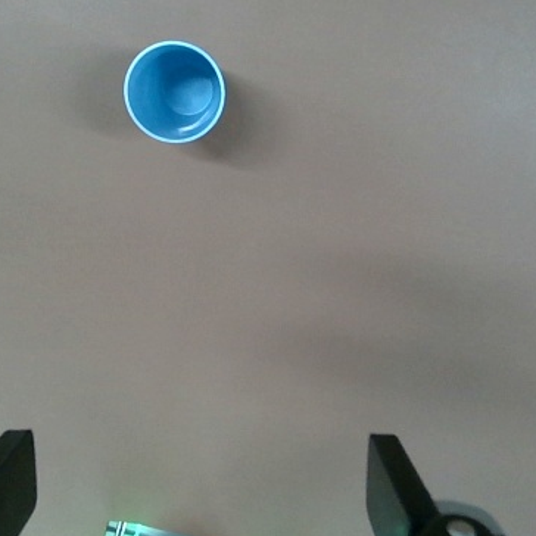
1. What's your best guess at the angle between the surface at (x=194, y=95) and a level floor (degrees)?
2
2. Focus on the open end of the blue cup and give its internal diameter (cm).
7.2
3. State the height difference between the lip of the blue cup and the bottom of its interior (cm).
9.8
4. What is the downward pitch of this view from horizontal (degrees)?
71
